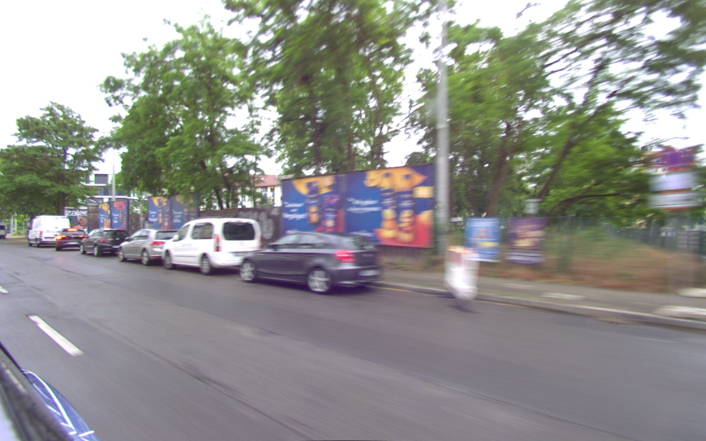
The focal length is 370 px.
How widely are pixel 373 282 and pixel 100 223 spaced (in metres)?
33.7

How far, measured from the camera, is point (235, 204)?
929 inches

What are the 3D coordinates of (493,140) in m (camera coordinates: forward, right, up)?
(23.46, 9.33, 4.90)

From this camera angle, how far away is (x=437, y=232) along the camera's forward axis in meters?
11.1

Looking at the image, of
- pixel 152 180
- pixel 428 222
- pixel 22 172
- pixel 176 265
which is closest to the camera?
pixel 428 222

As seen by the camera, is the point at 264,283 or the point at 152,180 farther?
the point at 152,180

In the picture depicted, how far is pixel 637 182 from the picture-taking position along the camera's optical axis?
14.8 meters

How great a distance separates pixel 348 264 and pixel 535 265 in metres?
4.94

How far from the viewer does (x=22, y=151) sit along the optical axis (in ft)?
127

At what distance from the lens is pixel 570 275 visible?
8837mm

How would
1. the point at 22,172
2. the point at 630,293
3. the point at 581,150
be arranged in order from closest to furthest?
the point at 630,293 < the point at 581,150 < the point at 22,172

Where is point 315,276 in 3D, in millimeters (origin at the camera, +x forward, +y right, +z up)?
(8191, -707, -1255)

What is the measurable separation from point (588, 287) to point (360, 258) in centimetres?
534

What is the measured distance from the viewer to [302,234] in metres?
15.1

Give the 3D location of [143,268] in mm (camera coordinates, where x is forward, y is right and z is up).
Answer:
(14555, -8113, -1916)

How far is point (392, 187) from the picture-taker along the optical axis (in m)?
12.2

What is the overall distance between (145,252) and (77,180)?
139 ft

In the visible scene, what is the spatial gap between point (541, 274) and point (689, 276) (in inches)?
108

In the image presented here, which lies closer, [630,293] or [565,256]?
[630,293]

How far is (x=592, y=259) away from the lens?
10.2 meters

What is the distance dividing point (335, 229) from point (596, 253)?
27.2 ft

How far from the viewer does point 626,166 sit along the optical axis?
17.6m

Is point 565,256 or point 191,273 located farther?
point 191,273
